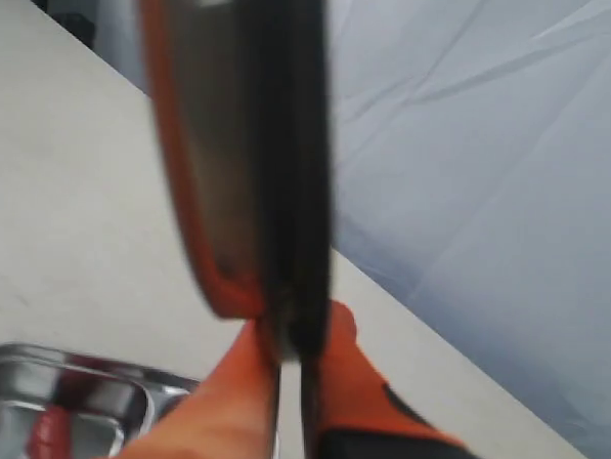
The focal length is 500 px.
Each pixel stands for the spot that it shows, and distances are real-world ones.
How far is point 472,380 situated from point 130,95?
0.579 metres

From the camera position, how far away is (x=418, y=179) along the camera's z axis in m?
0.622

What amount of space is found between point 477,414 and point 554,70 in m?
0.363

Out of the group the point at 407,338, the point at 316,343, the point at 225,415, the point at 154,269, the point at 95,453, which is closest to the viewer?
the point at 225,415

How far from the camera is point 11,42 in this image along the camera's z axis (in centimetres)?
68.8

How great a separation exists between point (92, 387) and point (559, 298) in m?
0.485

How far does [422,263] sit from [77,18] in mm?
715

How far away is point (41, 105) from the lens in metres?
0.616

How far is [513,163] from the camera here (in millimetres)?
553

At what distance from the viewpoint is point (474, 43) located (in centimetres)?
53.2

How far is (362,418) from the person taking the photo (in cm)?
7.3

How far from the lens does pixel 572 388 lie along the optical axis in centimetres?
60.1

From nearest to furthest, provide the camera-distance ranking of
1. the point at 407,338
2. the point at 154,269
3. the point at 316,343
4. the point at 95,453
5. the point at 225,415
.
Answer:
the point at 225,415
the point at 316,343
the point at 95,453
the point at 154,269
the point at 407,338

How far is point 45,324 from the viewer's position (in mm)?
420

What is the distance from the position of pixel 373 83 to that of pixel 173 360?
0.390 metres

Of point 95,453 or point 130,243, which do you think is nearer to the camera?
point 95,453

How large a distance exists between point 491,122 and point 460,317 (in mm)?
250

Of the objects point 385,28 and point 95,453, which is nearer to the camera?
point 95,453

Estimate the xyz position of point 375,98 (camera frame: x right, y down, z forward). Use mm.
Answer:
(86, -159, 617)

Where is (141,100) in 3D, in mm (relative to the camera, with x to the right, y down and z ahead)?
(-233, -181, 708)

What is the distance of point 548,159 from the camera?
0.532 metres

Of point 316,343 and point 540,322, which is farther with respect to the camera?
point 540,322

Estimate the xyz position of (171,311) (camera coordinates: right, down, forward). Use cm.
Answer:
(-12.7, 7.9, 47.8)
